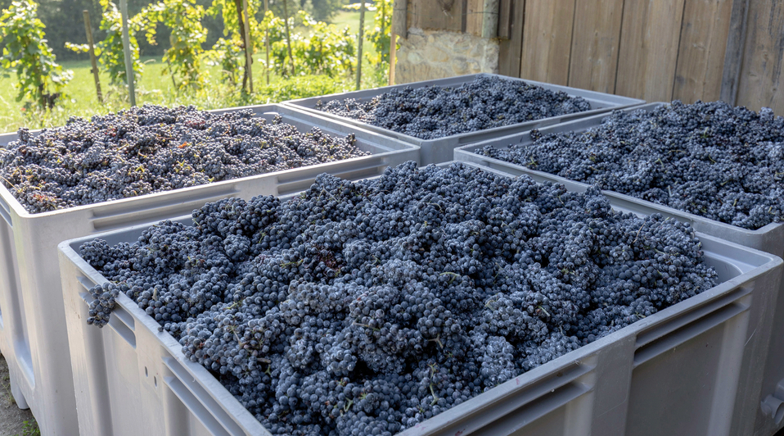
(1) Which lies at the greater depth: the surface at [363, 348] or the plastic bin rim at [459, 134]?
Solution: That would be the plastic bin rim at [459, 134].
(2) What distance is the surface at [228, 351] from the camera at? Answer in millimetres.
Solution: Estimated at 2182 millimetres.
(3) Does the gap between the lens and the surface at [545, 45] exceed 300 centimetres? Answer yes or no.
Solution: Yes.
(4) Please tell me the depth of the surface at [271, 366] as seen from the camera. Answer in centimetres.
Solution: Its depth is about 220.7 centimetres.
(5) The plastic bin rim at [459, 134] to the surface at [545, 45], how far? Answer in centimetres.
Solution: I get 169.8 centimetres.
